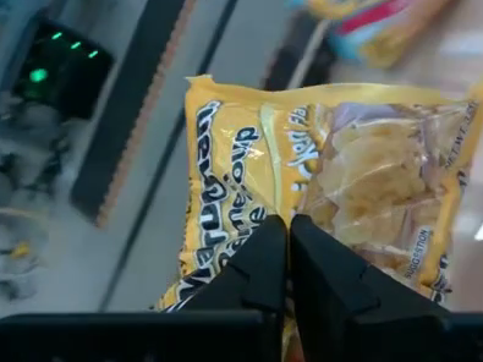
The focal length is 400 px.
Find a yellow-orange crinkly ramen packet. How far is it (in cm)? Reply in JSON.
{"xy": [346, 153], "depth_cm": 11.6}
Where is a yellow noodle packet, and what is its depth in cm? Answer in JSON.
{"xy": [259, 131], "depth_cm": 12.0}
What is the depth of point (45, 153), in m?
2.62
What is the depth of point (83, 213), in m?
2.28
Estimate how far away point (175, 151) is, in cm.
192.7
